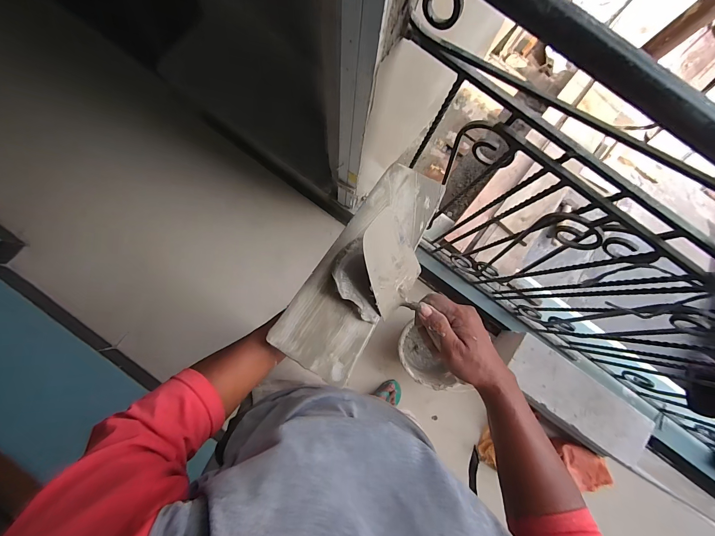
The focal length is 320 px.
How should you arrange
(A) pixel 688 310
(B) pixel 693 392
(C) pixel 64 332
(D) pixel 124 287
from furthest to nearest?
1. (D) pixel 124 287
2. (C) pixel 64 332
3. (B) pixel 693 392
4. (A) pixel 688 310

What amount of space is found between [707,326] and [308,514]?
87.5 cm

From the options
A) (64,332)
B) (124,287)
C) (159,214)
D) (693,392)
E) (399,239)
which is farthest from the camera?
(159,214)

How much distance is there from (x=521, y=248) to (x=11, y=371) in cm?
180.1

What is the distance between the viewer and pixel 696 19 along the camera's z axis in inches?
53.42

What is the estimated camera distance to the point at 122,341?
1.294 metres

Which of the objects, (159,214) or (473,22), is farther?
(159,214)

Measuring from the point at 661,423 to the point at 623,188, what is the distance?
1392mm

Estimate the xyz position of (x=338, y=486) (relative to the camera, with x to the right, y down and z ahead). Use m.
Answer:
(-0.015, 0.180, 0.262)

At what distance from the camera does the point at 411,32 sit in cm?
52.2

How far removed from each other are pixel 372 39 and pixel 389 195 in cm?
25.4

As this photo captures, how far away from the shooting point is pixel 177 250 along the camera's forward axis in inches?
59.99

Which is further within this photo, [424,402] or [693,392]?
[424,402]

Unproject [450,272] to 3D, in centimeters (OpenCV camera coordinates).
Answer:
(39.4, 1.7, 133.9)

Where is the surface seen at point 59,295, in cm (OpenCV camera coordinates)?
(-121.0, 11.1, 129.2)

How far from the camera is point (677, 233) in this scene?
1.747ft

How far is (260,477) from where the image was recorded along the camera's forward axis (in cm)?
24.1

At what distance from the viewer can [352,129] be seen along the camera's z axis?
0.761m

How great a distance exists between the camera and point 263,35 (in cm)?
151.3

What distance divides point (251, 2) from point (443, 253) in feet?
4.599

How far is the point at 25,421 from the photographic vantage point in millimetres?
1007

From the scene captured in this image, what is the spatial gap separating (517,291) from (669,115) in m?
0.984

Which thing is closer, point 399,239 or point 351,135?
point 399,239
